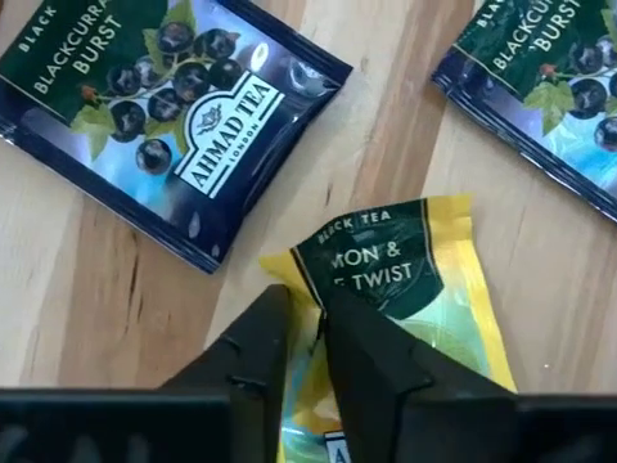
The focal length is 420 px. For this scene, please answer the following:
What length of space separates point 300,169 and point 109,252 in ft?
0.142

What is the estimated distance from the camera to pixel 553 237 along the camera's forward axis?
0.091 m

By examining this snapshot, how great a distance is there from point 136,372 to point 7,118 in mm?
59

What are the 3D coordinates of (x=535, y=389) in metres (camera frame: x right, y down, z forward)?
(0.049, 0.034, 0.093)

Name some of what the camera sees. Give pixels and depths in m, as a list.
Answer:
- dark green label [393,290]: 0.087 m

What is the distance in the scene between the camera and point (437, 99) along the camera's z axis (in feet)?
0.289

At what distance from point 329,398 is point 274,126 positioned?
0.189 feet

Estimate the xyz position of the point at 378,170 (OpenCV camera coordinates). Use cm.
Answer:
(1.4, -1.3, 8.8)

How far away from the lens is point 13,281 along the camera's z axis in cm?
8.3

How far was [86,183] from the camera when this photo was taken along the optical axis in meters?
0.082

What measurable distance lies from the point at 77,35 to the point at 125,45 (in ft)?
0.033

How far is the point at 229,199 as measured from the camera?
8.5 cm

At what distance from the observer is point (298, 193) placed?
0.086m

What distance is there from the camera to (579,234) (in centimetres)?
9.2

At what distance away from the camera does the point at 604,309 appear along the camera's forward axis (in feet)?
0.305
